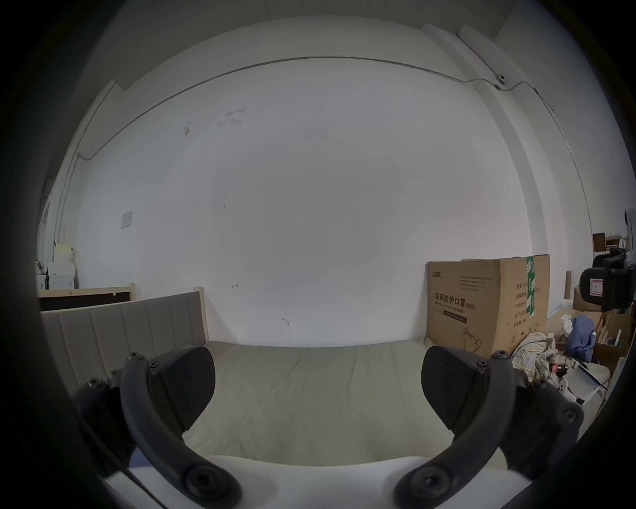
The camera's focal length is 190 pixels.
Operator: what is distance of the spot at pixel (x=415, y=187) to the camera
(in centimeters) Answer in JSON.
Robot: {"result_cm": 112.0}
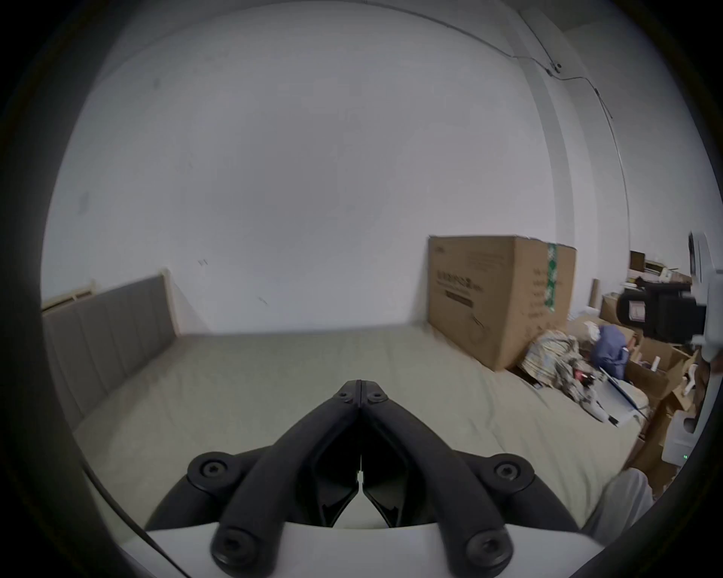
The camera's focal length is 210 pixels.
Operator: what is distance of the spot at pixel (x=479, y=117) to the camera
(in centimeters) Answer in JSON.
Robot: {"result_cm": 103.2}
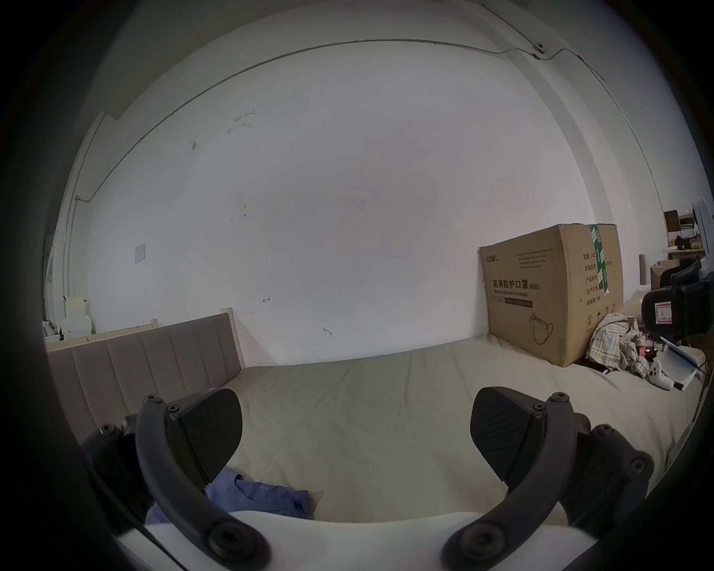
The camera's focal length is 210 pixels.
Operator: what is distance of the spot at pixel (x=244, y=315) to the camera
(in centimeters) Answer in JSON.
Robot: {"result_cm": 115.1}
